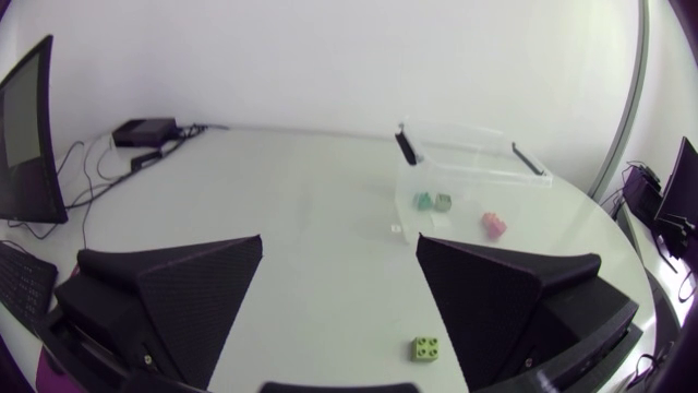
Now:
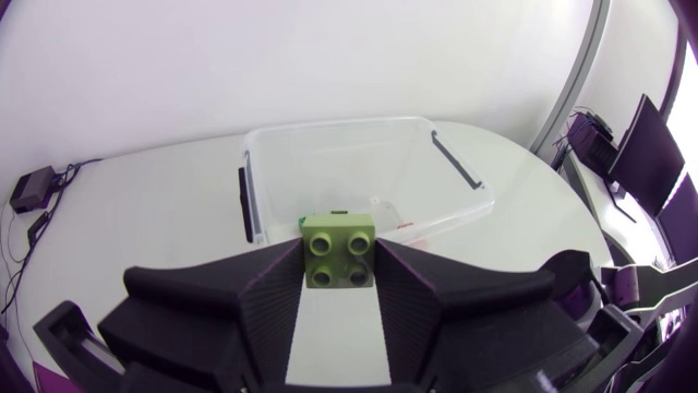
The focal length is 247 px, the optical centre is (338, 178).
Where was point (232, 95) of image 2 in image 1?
[364, 106]
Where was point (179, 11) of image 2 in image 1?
[336, 31]
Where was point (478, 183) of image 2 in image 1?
[541, 172]
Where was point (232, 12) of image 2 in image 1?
[375, 43]
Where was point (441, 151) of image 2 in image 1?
[517, 155]
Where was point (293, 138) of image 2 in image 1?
[427, 127]
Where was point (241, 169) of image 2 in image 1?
[398, 134]
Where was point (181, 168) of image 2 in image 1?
[314, 149]
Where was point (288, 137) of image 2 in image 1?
[423, 126]
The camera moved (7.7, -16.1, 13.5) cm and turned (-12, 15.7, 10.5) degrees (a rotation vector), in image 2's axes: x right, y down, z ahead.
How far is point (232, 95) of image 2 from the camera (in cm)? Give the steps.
Same point in image 1: (364, 106)
Lens distortion: too large to triangulate
Depth by eye ≈ 50.7 cm
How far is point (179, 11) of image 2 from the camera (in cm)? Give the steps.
Same point in image 1: (336, 31)
Lens distortion: too large to triangulate
Depth by eye ≈ 32.5 cm
